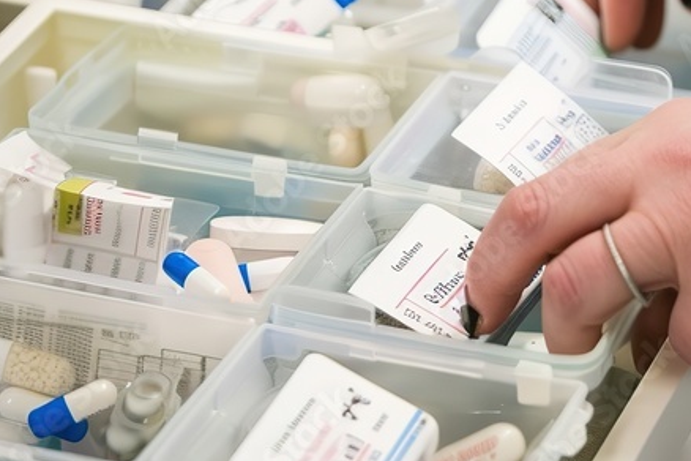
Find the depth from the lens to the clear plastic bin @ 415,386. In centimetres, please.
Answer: 73.4 centimetres.
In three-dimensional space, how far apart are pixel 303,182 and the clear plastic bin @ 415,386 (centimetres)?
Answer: 10.0 centimetres.
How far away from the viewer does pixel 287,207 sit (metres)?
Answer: 0.807 metres.
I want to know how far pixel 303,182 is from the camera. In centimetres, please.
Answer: 80.0 centimetres.
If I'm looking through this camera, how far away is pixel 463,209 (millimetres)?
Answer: 779 millimetres.
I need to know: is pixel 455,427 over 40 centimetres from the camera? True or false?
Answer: True.
